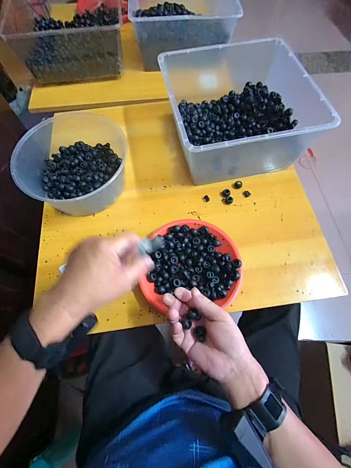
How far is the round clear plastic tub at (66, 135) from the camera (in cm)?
52.9
